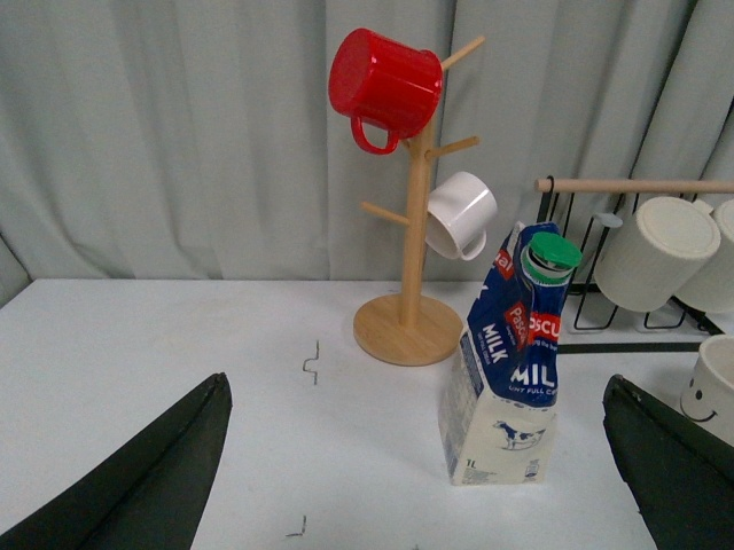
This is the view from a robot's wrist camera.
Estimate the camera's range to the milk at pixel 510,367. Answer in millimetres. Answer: approx. 301 mm
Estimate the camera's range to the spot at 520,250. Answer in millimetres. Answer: approx. 300 mm
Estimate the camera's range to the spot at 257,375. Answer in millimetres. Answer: approx. 477 mm
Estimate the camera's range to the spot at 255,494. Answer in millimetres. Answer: approx. 361 mm
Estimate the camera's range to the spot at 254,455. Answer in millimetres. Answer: approx. 393 mm
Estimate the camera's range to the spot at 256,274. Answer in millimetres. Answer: approx. 622 mm
